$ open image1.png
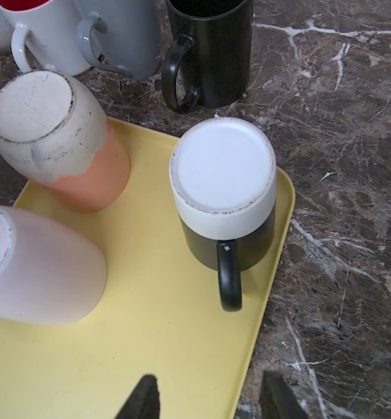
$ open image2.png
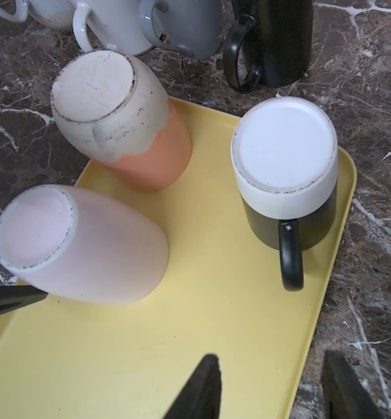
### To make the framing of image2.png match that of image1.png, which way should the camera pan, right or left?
Right

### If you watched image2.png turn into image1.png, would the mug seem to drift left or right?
Left

